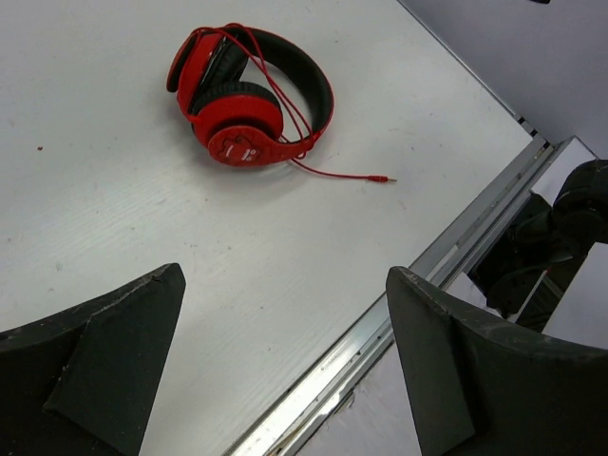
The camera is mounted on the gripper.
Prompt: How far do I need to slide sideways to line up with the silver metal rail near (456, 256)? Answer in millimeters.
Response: 200 millimeters right

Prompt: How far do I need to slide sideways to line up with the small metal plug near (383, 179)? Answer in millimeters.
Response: 110 millimeters right

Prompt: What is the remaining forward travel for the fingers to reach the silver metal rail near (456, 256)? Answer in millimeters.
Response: 185 millimeters

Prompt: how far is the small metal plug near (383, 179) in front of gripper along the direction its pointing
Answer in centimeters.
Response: 26.0 centimeters

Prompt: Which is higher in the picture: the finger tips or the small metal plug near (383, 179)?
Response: the small metal plug near (383, 179)

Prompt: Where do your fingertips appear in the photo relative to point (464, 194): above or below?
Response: below

